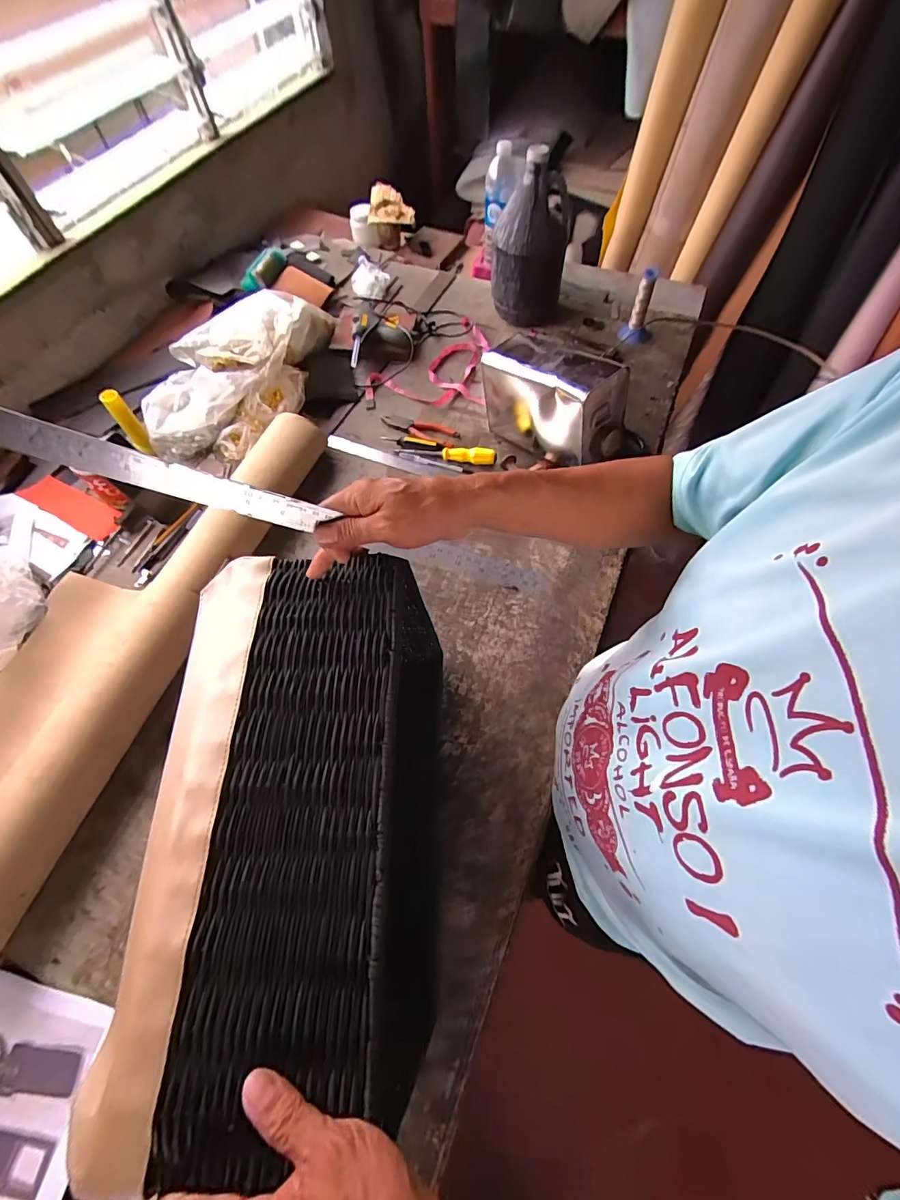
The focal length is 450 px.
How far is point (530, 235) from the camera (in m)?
0.854
